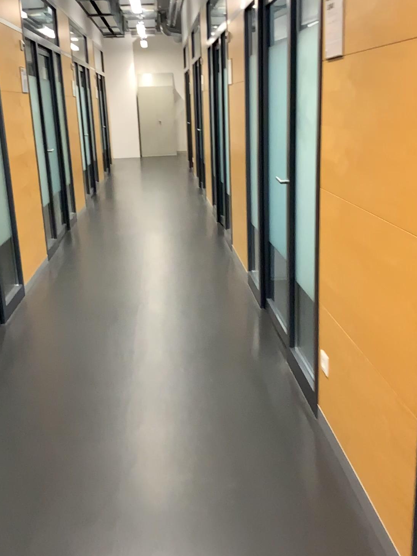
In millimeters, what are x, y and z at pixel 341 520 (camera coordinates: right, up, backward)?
(464, -846, -2172)

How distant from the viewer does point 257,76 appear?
155 inches

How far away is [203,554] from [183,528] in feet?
0.48

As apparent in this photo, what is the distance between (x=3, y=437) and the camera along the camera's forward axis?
9.09ft

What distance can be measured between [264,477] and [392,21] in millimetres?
1702

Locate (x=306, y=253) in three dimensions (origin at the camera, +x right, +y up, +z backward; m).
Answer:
(0.46, 0.11, -2.84)

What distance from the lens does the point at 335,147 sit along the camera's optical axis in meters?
2.29

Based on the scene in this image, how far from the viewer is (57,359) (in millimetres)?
3593

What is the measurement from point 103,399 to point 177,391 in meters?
0.38

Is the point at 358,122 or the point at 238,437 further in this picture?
the point at 238,437

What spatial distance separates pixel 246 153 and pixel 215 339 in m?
1.48

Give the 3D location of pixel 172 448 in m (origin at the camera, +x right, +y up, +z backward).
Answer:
(-0.16, -0.74, -2.65)

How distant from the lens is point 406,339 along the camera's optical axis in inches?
68.3

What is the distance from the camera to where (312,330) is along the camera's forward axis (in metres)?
2.83

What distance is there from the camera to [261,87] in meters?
3.85

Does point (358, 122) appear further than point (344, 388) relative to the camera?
No

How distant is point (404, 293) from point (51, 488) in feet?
5.06

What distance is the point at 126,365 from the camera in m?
3.49

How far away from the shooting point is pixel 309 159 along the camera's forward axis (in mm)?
2770

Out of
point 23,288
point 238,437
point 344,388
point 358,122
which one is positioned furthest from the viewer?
point 23,288

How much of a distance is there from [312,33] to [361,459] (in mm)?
1754

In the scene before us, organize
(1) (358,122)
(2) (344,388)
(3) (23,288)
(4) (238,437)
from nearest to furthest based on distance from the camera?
(1) (358,122), (2) (344,388), (4) (238,437), (3) (23,288)
